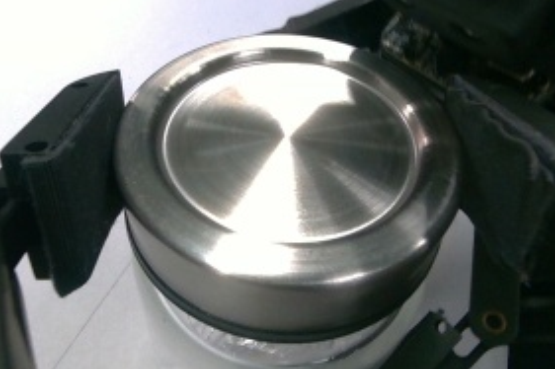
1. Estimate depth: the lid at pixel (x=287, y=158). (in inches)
3.6 in
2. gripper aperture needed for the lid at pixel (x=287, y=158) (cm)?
6.8 cm
